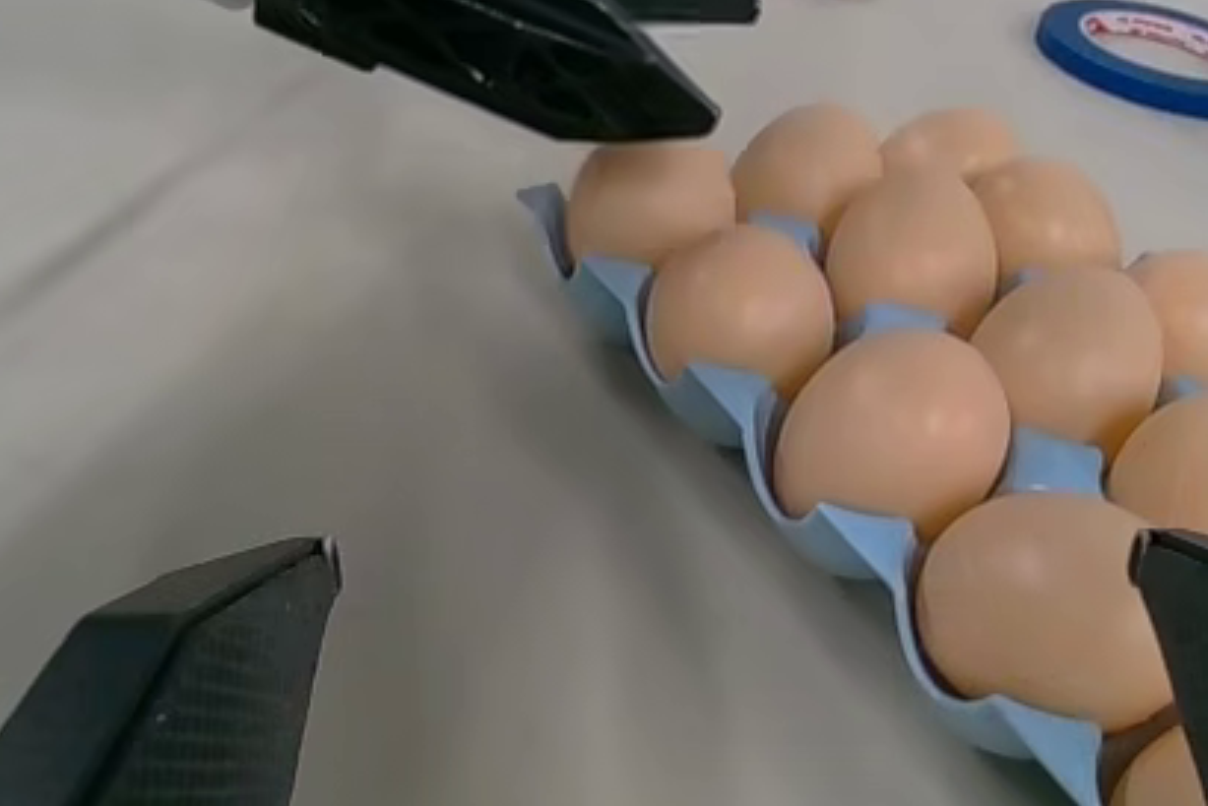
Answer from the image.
What's the minimum gripper opening that fits around the tan egg at 893,429? Measure in centimeters. Answer in JSON.
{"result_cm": 4.2}
Where along the depth axis is the egg carton at 731,405, counting from the camera? Measure in centimeters. Answer in JSON.
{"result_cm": 23.4}
